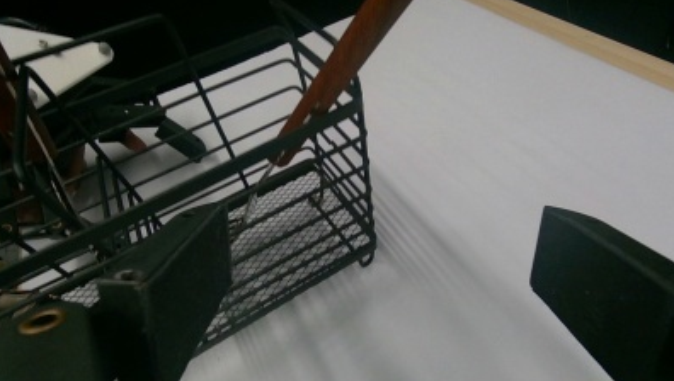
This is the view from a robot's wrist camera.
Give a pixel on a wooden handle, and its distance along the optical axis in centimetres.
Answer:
<351, 48>, 11.2 cm
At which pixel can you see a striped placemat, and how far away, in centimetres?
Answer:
No striped placemat in view
